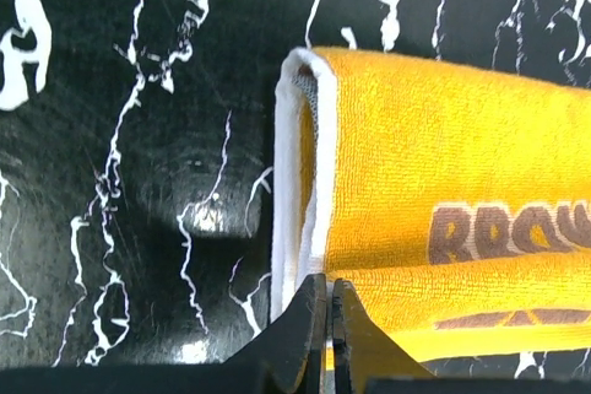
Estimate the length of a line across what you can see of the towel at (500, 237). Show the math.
Physical size ≈ 12.4 cm
Endpoints: (498, 353), (504, 73)
Apparent size = √((504 − 498)² + (353 − 73)²) = 280 px
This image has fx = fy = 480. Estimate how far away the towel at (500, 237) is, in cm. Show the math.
Depth = focal length × physical size ÷ apparent size = 480 × 12.4 ÷ 280 = 21.3 cm
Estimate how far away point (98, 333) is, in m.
0.162
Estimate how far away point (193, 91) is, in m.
0.166
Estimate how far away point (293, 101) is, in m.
0.173
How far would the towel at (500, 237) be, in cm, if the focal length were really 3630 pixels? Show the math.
Depth = focal length × physical size ÷ apparent size = 3630 × 12.4 ÷ 280 = 160.8 cm
